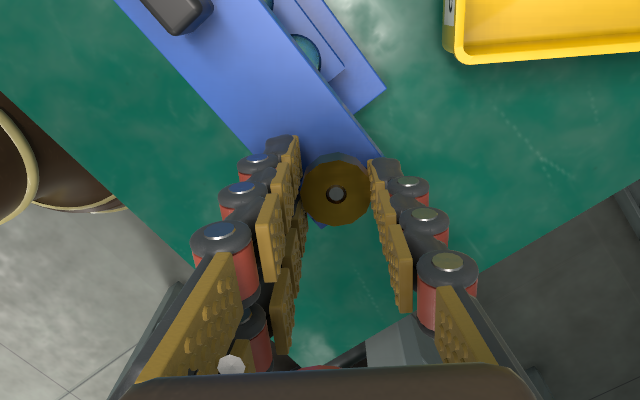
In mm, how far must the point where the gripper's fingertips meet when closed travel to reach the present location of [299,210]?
16

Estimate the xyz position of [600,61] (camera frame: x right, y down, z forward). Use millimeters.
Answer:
(211, -104, 324)

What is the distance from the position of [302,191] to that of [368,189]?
1.06 inches

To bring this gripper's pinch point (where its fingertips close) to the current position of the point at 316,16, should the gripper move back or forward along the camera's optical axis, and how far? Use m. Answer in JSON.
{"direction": "forward", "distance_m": 0.138}

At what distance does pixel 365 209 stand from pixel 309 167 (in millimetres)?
29

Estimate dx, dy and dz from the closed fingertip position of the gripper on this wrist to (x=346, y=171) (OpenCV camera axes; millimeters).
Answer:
(4, -12, 4)

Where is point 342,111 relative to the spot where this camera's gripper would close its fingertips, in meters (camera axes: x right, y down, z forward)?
(0.003, -0.038, 0.013)

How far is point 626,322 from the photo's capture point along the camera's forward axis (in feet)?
4.670

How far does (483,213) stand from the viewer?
379 millimetres

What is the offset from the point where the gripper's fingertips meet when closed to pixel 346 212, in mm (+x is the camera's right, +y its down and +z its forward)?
(5, 5, 12)

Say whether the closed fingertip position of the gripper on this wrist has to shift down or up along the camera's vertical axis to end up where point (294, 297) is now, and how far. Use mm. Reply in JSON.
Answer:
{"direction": "down", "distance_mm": 33}

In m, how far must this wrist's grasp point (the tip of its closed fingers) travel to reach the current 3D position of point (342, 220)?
0.016

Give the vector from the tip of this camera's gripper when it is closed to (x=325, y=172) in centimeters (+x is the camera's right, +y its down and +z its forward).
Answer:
(-0.4, -1.1, 0.5)

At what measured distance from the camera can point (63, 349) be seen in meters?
1.516

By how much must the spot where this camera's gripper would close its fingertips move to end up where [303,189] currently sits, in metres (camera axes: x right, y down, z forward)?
(-0.013, -0.005, 0.008)

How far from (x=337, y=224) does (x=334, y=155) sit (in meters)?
0.029

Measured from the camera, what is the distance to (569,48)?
274 millimetres

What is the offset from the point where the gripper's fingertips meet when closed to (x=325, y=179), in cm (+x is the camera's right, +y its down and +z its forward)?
(-0.4, -0.9, 0.6)

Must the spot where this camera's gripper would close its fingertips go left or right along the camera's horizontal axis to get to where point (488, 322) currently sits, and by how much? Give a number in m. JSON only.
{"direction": "right", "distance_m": 0.030}

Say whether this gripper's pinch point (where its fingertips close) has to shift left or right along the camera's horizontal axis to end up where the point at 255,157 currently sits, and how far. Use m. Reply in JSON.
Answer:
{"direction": "left", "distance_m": 0.029}
